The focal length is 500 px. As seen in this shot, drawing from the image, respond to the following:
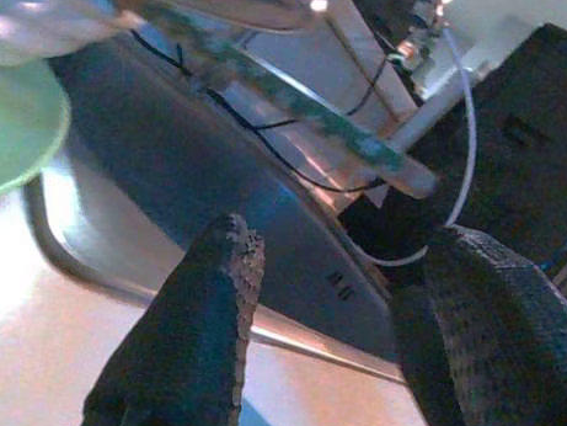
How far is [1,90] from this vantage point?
0.600 feet

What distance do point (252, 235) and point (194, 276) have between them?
23 millimetres

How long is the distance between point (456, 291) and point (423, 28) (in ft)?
1.414

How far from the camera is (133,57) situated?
0.472 metres

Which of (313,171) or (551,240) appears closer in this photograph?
(551,240)

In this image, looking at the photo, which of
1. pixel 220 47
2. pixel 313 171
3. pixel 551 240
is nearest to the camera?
pixel 220 47

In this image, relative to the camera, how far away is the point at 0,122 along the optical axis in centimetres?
17.0

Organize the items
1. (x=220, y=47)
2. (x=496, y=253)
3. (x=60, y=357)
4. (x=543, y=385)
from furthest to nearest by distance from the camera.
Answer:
(x=60, y=357) → (x=220, y=47) → (x=496, y=253) → (x=543, y=385)

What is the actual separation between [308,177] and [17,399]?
2.360 feet

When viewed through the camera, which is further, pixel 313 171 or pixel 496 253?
pixel 313 171

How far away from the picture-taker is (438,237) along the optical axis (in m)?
0.096

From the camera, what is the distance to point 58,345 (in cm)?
13.8

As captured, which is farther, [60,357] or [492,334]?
[60,357]

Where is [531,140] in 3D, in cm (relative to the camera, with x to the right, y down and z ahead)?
(33.0, -9.5, 64.5)

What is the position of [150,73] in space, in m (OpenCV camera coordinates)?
(-0.132, -0.137, 0.490)

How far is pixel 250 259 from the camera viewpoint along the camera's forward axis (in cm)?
9.1

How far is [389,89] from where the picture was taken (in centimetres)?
75.7

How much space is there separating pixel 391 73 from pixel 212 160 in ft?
1.060

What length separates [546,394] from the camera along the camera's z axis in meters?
0.060

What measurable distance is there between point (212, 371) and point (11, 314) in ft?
0.303

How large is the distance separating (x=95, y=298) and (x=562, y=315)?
13.8 cm

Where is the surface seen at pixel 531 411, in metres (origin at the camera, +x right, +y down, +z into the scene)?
(0.031, 0.025, 0.061)

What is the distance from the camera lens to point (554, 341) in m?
0.063
